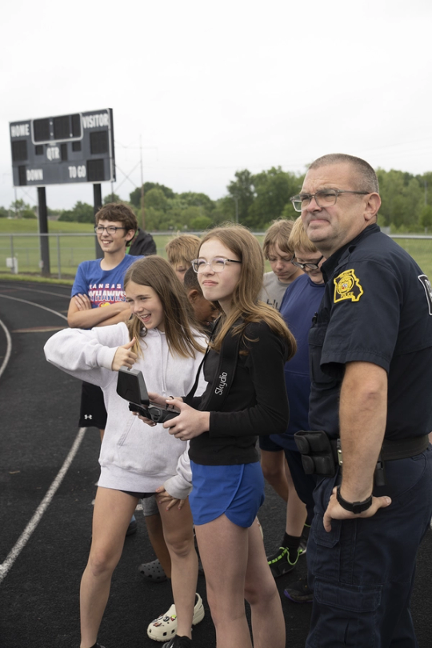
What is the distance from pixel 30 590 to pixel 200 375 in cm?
185

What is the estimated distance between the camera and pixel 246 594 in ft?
8.05

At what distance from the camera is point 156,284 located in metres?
2.80

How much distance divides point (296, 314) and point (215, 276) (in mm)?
1002

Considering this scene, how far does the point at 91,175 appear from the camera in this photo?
21625 millimetres

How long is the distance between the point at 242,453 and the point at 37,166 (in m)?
23.6

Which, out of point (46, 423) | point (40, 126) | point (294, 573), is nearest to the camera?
point (294, 573)

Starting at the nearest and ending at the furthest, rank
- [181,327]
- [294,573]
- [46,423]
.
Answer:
[181,327], [294,573], [46,423]

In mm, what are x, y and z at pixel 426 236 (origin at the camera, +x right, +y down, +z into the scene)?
(2964, -1232, 8141)

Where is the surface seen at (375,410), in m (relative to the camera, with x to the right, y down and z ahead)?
(0.49, 0.26, 1.76)

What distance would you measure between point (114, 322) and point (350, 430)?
7.56 feet

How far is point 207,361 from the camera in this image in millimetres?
2461

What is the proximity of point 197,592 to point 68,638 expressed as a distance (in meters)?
0.82

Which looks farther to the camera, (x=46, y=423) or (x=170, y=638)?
(x=46, y=423)

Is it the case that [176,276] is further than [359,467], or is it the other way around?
[176,276]

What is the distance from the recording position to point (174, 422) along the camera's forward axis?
2189 mm

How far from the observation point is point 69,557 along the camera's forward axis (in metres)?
3.90

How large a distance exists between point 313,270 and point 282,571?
1.94 meters

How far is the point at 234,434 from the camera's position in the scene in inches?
87.4

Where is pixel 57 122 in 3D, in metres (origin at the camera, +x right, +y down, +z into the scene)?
(-6.04, -7.69, 22.03)

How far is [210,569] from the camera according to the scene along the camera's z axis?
7.31ft

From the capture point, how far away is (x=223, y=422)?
220 centimetres

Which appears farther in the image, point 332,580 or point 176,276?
point 176,276
